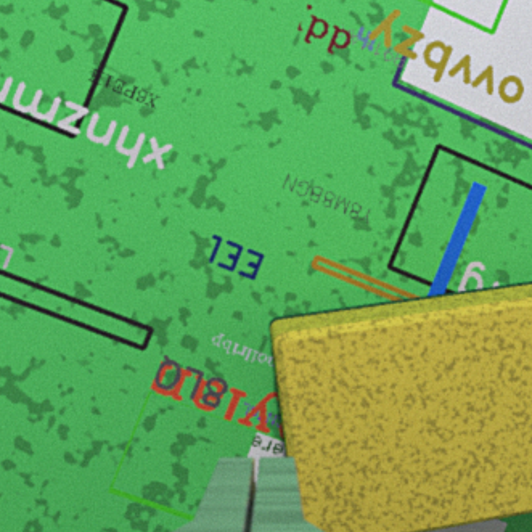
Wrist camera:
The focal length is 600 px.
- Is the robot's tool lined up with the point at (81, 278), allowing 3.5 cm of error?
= no
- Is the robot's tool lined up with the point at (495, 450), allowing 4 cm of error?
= no
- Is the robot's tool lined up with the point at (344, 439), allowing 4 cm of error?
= yes
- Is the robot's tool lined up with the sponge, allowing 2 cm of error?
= no
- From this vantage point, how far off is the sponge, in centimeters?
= 16.2
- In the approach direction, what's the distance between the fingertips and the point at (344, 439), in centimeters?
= 3.5
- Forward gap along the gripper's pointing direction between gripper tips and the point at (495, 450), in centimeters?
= 3.7
